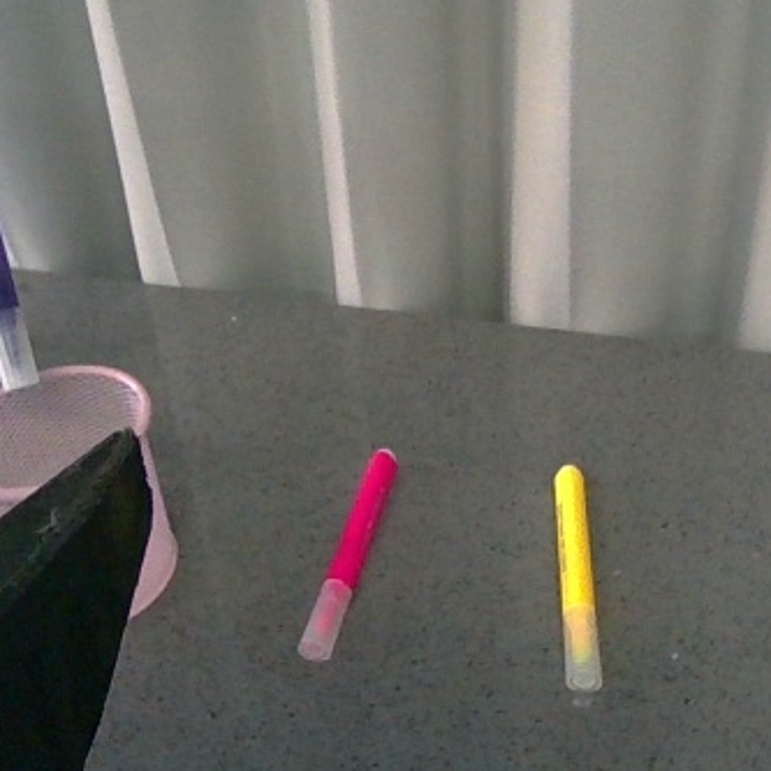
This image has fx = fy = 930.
Aiming the tool tip at the pink pen without moving forward requires 2.1 inches left and 11.7 inches down.
The forward distance from the fingertips along the tool axis to the pink pen is 9.6 inches.
